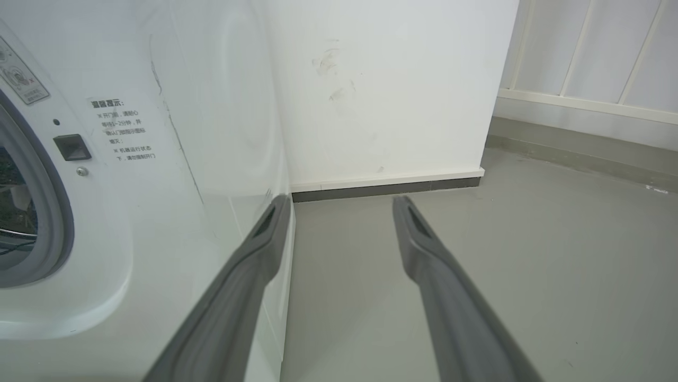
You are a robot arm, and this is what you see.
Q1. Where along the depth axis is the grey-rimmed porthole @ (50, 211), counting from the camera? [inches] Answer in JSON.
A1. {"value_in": 9.5}

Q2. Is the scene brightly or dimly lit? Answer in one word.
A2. Brightly

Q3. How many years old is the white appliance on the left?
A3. The photo can't show how old the appliance is.

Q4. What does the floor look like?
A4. Plain, smooth and grey

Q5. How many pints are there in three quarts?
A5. There are six pints in three quarts.

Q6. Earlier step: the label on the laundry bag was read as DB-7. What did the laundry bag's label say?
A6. It said DB-7

